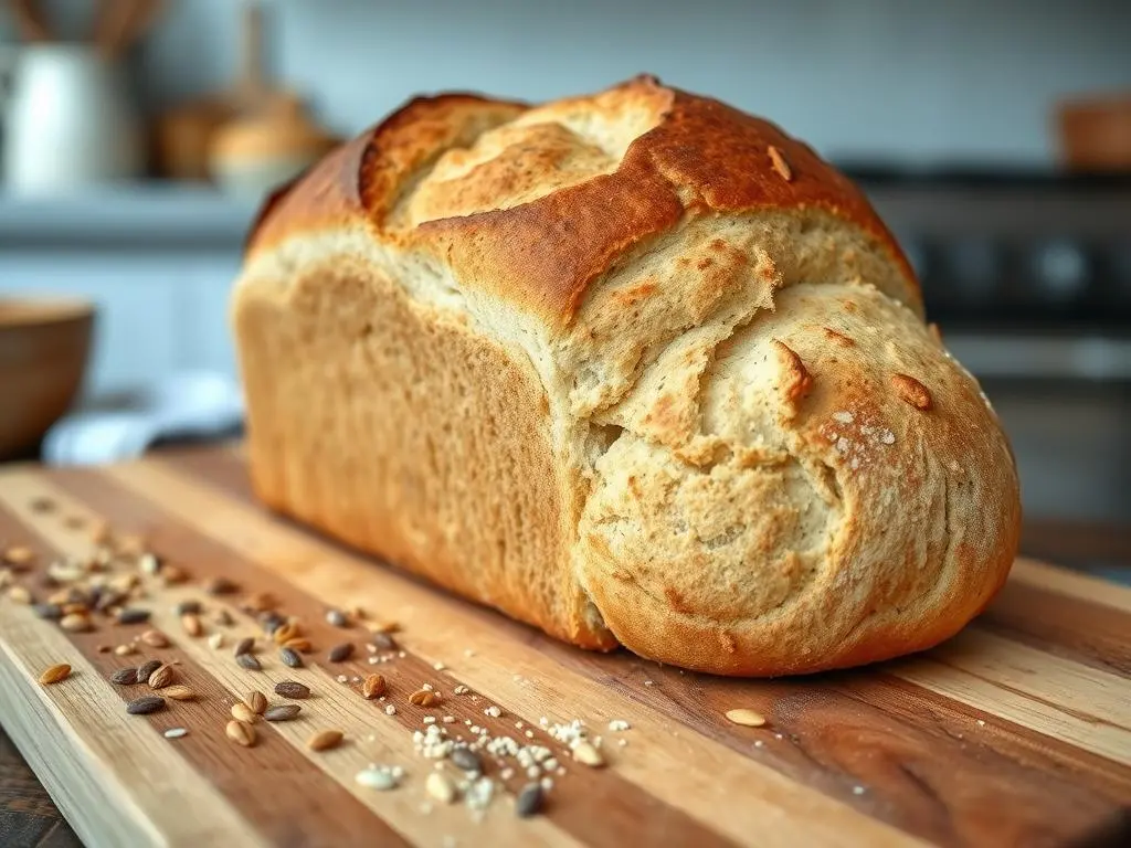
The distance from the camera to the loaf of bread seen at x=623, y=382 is 468 mm.
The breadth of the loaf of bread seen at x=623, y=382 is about 141 mm.
